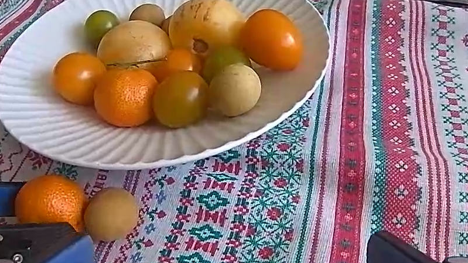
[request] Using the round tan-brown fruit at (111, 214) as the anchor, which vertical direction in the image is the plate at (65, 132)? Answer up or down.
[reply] Up
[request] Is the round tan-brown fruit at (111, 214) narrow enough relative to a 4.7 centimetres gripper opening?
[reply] Yes
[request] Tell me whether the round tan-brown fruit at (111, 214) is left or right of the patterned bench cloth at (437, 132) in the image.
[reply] Left
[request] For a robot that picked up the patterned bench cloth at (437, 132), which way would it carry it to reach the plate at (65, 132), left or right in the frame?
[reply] Left
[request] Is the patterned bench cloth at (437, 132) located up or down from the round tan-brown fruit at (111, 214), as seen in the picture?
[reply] Up
